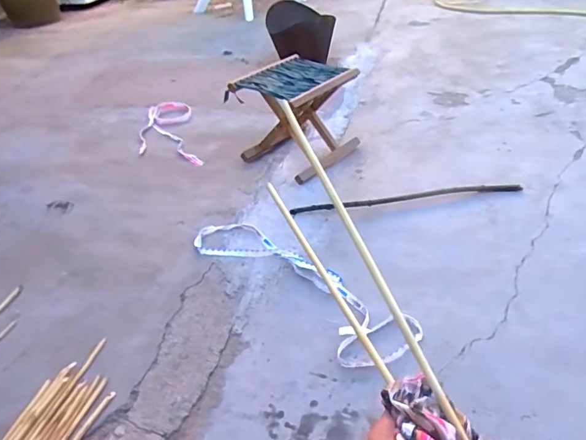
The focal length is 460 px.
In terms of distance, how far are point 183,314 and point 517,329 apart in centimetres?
70.3

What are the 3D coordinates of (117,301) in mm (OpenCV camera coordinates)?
(-404, 188, 1089)

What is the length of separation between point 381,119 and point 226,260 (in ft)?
2.60

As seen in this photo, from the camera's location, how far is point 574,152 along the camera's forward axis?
1312mm

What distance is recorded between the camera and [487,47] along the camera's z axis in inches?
76.97

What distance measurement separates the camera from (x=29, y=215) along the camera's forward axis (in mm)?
1353

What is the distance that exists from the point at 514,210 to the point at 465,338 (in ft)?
1.47

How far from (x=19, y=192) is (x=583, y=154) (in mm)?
1671

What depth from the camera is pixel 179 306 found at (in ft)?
3.42

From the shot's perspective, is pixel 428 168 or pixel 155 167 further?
pixel 155 167

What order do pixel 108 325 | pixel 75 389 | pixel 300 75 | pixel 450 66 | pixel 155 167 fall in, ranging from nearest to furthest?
pixel 75 389
pixel 108 325
pixel 300 75
pixel 155 167
pixel 450 66

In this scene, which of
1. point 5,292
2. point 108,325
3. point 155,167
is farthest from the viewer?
point 155,167

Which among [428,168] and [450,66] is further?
[450,66]

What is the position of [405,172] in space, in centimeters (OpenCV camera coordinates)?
(33.6, -14.2, 134.9)

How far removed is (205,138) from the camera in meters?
1.65

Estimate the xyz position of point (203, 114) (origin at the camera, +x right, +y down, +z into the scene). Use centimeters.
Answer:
(-33.4, -39.8, 174.7)

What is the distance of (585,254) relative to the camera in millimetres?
999

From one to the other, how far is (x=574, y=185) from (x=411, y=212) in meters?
0.46

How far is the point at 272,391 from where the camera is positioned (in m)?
0.85

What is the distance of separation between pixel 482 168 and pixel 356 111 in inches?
21.05

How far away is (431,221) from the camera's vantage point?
3.782 feet

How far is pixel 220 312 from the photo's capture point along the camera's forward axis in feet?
3.35

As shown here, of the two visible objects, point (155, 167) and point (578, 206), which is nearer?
point (578, 206)
